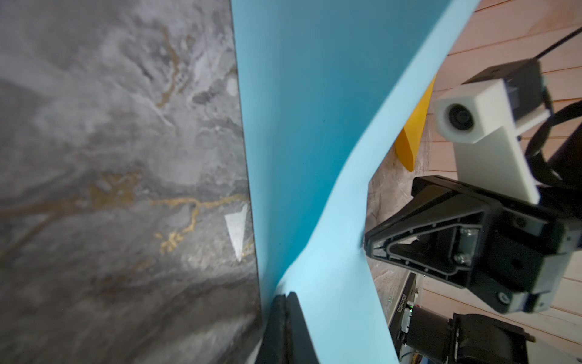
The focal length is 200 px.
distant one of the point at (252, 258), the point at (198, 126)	the point at (252, 258)
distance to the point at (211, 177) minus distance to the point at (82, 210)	2.1 cm
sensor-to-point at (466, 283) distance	15.1 cm
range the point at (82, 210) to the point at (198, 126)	3.2 cm
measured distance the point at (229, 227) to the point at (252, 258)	1.7 cm
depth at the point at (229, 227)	7.1 cm
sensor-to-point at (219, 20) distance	6.1 cm
